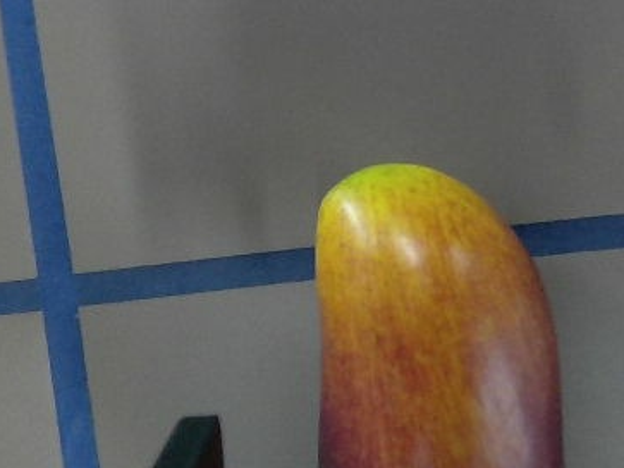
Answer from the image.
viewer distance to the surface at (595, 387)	240 mm
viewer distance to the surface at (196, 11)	229 mm
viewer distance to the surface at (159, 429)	255 mm
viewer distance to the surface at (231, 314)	246 mm
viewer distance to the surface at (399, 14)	224 mm
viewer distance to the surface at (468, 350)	177 mm
